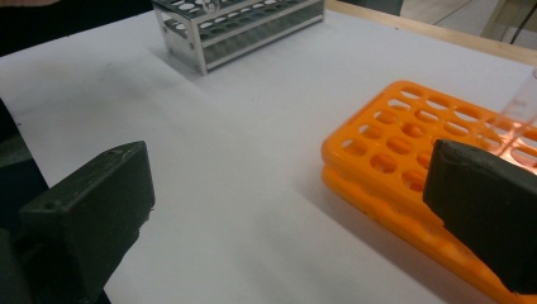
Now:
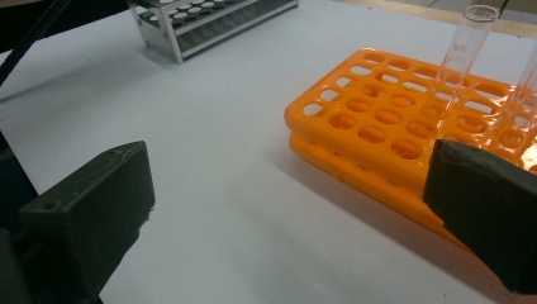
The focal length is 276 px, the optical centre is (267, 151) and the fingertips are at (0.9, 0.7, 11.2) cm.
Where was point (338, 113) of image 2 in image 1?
[379, 153]
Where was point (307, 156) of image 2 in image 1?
[341, 192]
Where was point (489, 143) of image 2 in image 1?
out of view
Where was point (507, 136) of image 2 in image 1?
out of view
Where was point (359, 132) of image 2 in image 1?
[402, 178]
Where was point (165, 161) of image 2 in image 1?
[189, 183]
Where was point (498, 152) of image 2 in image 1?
out of view
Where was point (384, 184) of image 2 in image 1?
[422, 231]
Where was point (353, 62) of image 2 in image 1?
[391, 95]
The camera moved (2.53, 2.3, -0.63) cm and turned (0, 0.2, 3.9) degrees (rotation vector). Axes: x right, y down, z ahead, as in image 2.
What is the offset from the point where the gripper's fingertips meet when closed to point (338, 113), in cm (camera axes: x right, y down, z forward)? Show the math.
Match in image 1: (379, 153)
Lens distortion: small
Without the rotation = (379, 153) rotated by (0, -0.2, -3.9) degrees = (378, 145)
Disparity in x = 378 - 338 = 40 px
Pixels from centre = 378 - 267 = 111 px
Depth = (focal length · move right - pixels from centre · move ahead) / disparity = (276 · 2.53 - 111 · (-0.63)) / 40 = (698.28 - (-69.93)) / 40 = 768.21 / 40 = 19.2 cm
Right of the camera = (x - centre x) · depth / focal length = (338 - 267) · 19.2 / 276 = 4.9 cm
Down from the camera = (y - centre y) · depth / focal length = (113 - 151) · 19.2 / 276 = -2.6 cm
From the fingertips = (right, down, depth) - fingertips = (4.9, -2.6, 19.2) - (0.9, 0.7, 11.2) = (4.0, -3.3, 8.0) cm
Between the fingers? no
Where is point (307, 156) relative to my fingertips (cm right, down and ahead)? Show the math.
Match in image 1: (341, 192)
Lens distortion: small
Without the rotation = (341, 192) rotated by (0, -0.2, -3.9) degrees = (343, 187)
Disparity in x = 343 - 307 = 36 px
Pixels from centre = 343 - 267 = 76 px
Depth = (focal length · move right - pixels from centre · move ahead) / disparity = (276 · 2.53 - 76 · (-0.63)) / 36 = (698.28 - (-47.88)) / 36 = 746.16 / 36 = 20.7 cm
Right of the camera = (x - centre x) · depth / focal length = (307 - 267) · 20.7 / 276 = 3.0 cm
Down from the camera = (y - centre y) · depth / focal length = (156 - 151) · 20.7 / 276 = 0.4 cm
From the fingertips = (right, down, depth) - fingertips = (3.0, 0.4, 20.7) - (0.9, 0.7, 11.2) = (2.1, -0.3, 9.5) cm
Between the fingers? no
